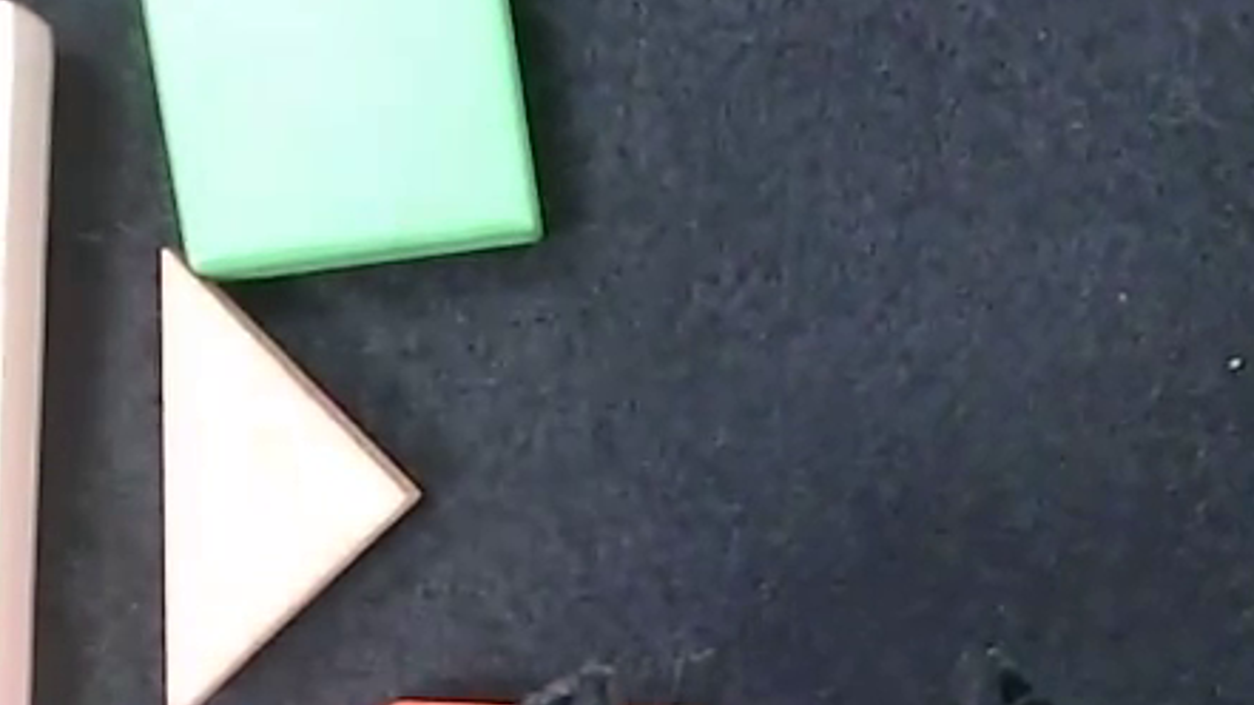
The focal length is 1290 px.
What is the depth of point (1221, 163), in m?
0.147
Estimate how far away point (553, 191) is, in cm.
14.2
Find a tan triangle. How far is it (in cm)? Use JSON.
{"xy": [277, 490], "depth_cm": 13.5}
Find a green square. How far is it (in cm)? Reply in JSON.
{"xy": [328, 21], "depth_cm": 13.1}
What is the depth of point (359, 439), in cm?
13.8
